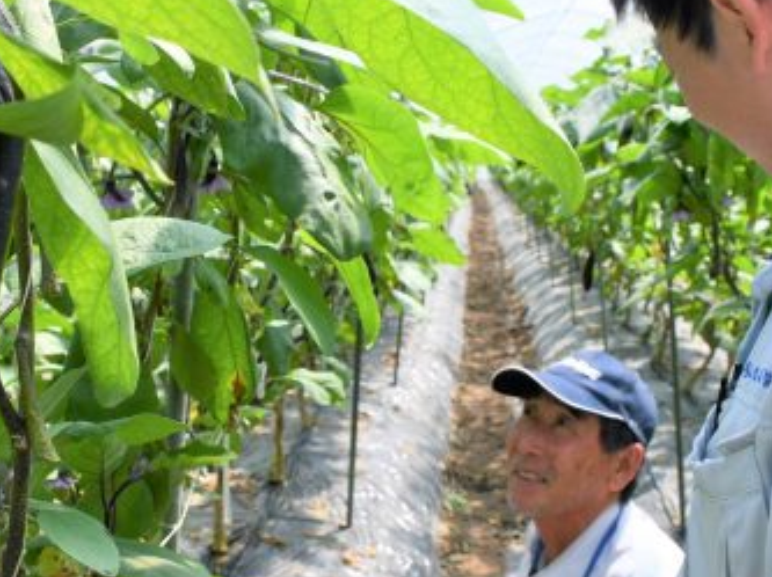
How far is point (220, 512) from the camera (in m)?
3.322
